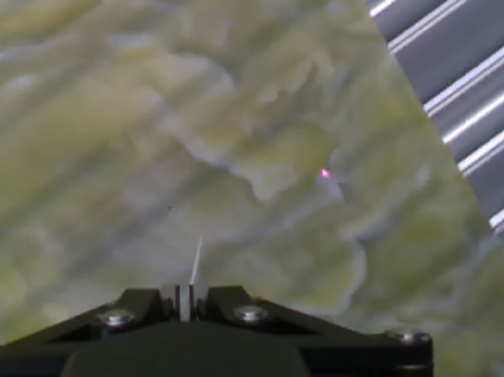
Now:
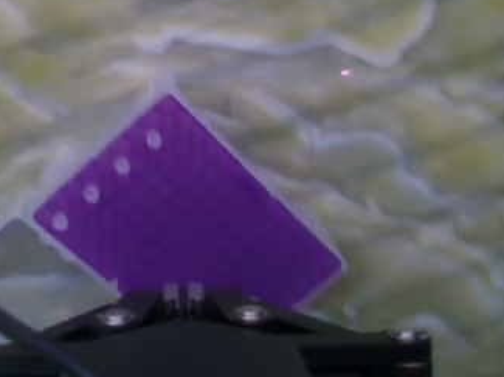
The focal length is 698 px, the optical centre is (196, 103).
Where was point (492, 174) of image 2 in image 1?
[465, 367]
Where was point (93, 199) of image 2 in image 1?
out of view
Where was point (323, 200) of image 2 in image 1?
out of view
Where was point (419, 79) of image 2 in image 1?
[373, 313]
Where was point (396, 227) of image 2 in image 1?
out of view
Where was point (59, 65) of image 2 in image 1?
out of view
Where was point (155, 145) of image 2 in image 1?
out of view
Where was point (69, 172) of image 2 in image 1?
out of view
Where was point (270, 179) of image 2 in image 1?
out of view
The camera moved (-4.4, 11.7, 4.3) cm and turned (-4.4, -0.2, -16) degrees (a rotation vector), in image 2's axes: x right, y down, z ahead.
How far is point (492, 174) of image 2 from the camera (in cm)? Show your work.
Match in image 1: (465, 367)
Lens distortion: small
Without the rotation = (465, 367) rotated by (4.4, 0.2, 16) degrees = (386, 370)
Shift in y = 370 - 174 = 196 px
Pixels from centre = 370 - 103 = 267 px
Depth = (focal length × move down - pixels from centre × move ahead) / shift = (698 × 11.7 - 267 × 4.3) / 196 = (8166.6 - 1148.1) / 196 = 7018.5 / 196 = 35.8 cm
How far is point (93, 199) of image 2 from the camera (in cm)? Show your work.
Match in image 1: out of view, so can't triangulate
Estimated depth ≈ 29.2 cm
